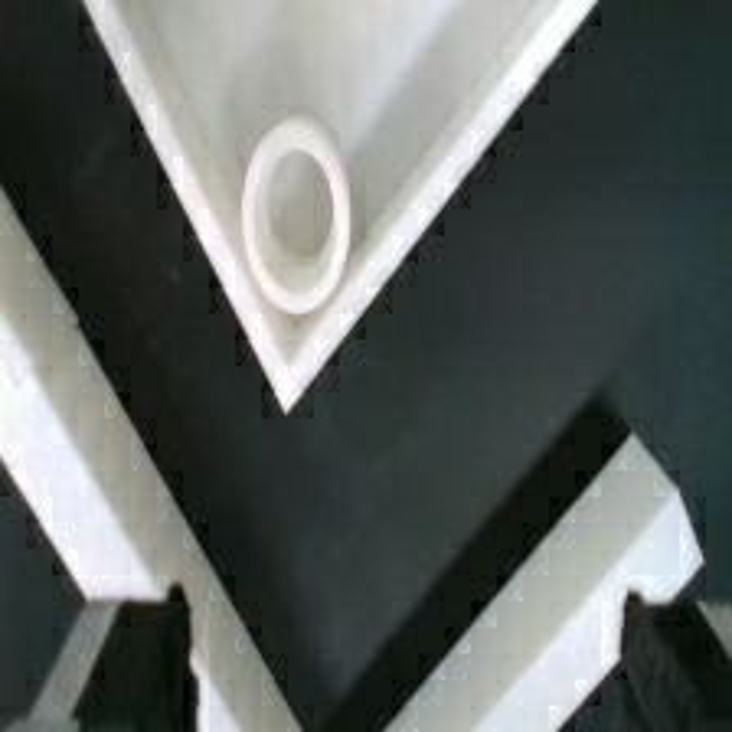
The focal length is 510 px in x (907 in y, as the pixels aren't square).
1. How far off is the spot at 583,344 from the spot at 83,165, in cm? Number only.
18.3
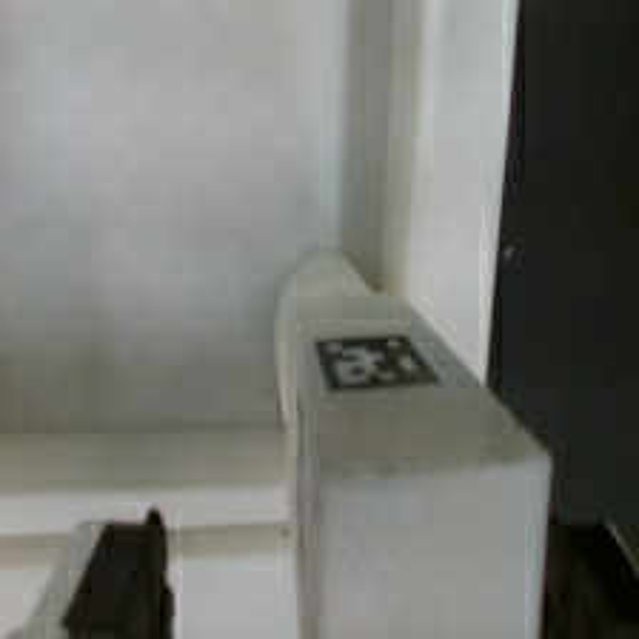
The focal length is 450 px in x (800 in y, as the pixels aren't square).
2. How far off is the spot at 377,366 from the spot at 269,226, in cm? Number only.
6.9
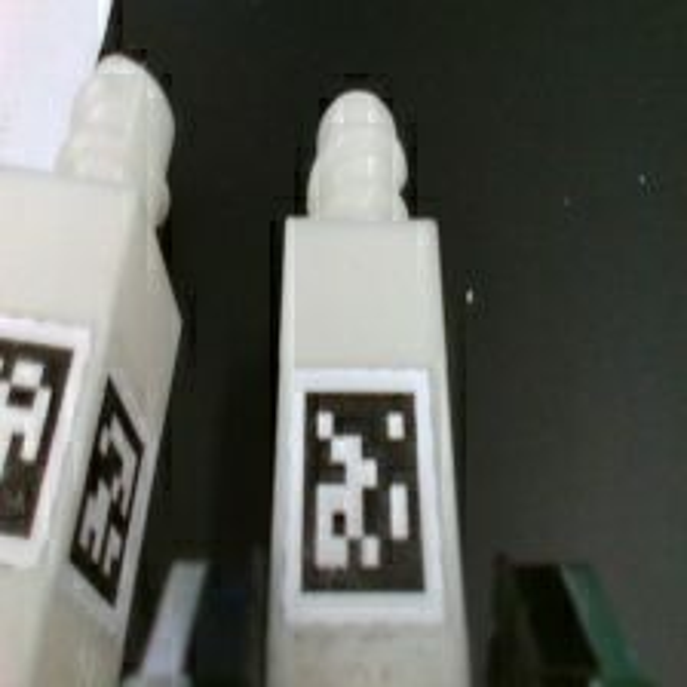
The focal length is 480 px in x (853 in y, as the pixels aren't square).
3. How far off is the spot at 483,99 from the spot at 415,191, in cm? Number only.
3.0
